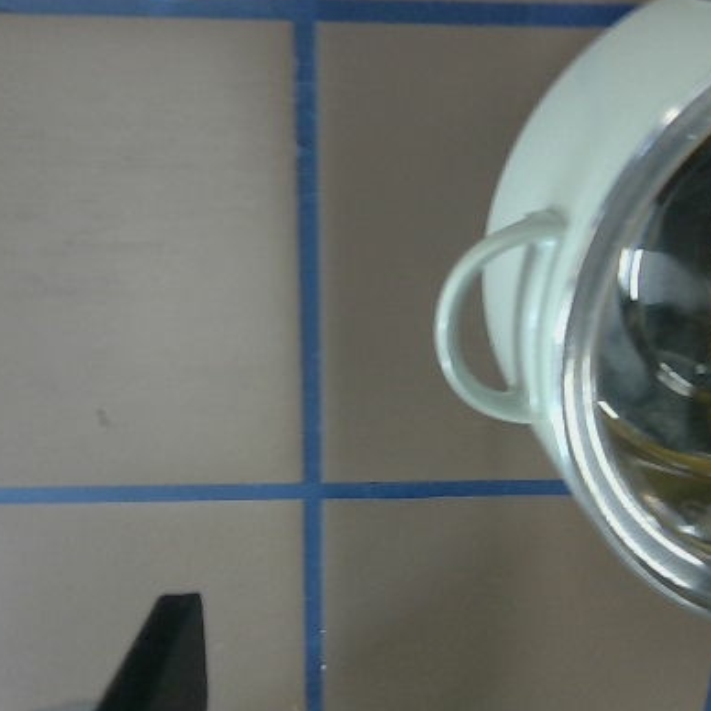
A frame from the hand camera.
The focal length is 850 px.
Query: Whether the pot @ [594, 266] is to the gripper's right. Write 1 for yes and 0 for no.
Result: 1
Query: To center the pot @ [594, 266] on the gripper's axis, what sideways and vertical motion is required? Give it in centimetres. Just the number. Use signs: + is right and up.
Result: 5.2, 5.8
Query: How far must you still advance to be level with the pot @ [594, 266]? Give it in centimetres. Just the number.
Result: 11.2
